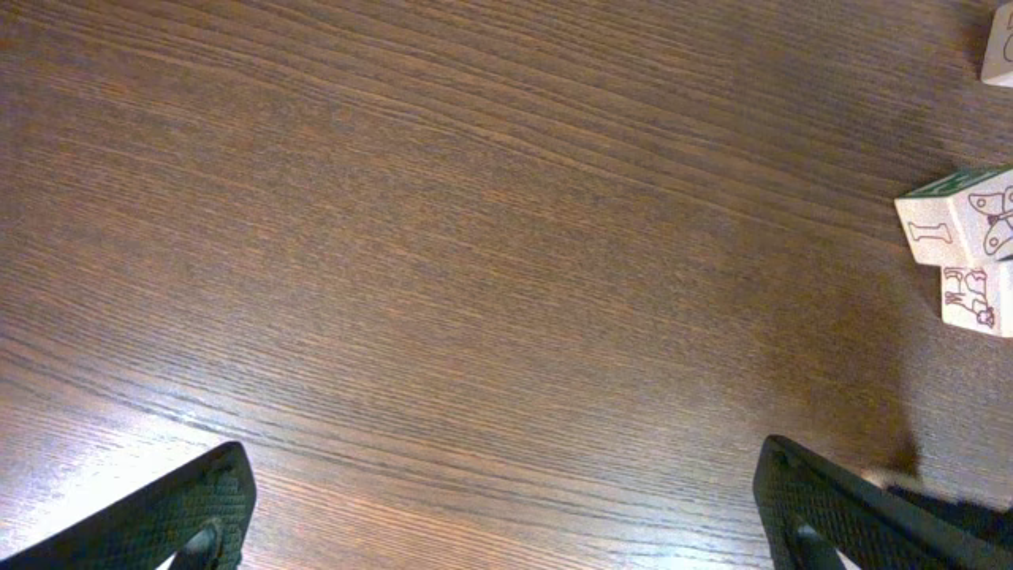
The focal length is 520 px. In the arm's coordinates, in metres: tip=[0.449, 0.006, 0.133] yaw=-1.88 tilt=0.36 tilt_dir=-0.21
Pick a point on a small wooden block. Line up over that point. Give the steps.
Small wooden block: pixel (975, 285)
Going straight down, the gripper lands at: (517, 329)
Gap right in the picture ≈ 0.185 m
Gap up in the picture ≈ 0.025 m
Picture right, in the arm's axes = (cos(yaw), sin(yaw)) = (cos(-1.88), sin(-1.88)) = (-0.304, -0.953)
Picture up, in the arm's axes = (-sin(yaw), cos(yaw)) = (0.953, -0.304)
Move = gap right × picture right + gap up × picture up = 0.185 × (-0.304, -0.953) + 0.025 × (0.953, -0.304) = (-0.032, -0.184) m
Goal = tip + move = (0.449, 0.006) + (-0.032, -0.184) = (0.417, -0.178) m
Length of the move = √((-0.032)² + (-0.184)²) = 0.187 m
Already lined up (within 0.02 m)? 0.187 ≥ 0.02, so no
